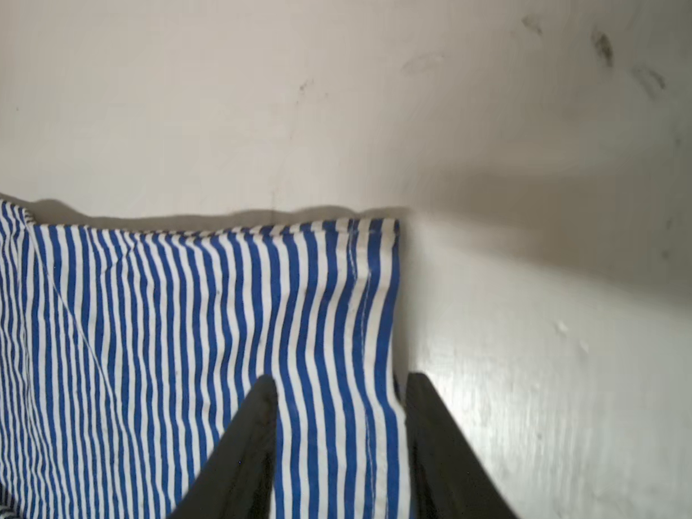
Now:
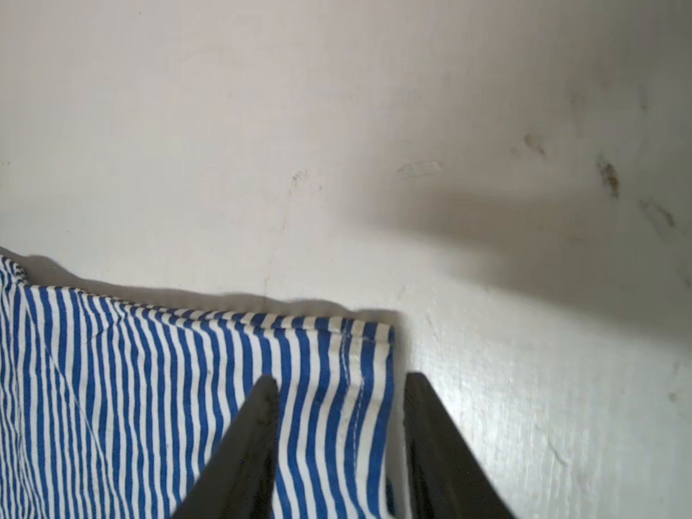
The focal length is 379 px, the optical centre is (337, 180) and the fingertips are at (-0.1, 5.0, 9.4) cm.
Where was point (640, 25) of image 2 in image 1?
out of view
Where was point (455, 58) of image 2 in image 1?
out of view
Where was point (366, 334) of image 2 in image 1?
[372, 228]
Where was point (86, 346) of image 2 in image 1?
[95, 283]
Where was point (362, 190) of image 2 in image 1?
[367, 91]
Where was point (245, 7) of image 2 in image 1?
out of view
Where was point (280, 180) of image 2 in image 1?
[287, 92]
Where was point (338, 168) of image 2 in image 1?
[344, 73]
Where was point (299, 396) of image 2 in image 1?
[307, 300]
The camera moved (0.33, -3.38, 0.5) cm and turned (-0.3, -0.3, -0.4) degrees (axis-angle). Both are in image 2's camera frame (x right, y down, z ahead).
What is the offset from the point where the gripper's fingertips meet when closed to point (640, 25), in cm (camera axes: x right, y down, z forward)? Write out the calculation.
Same point in image 1: out of view, so can't triangulate
Estimated depth ≈ 9.4 cm
Right of the camera ≈ 7.5 cm
Down from the camera ≈ -3.6 cm
From the fingertips = (right, down, depth) - fingertips = (7.5, -3.6, 9.4) - (-0.1, 5.0, 9.4) = (7.6, -8.6, 0.0) cm
If I closed now, would that point be between the fingertips? no
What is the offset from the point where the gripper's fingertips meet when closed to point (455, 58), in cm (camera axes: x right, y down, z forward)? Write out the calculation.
Same point in image 1: out of view, so can't triangulate
Estimated depth ≈ 11.4 cm
Right of the camera ≈ 3.6 cm
Down from the camera ≈ -3.4 cm
From the fingertips = (right, down, depth) - fingertips = (3.6, -3.4, 11.4) - (-0.1, 5.0, 9.4) = (3.7, -8.4, 2.0) cm
If I closed now, would that point be between the fingertips? no
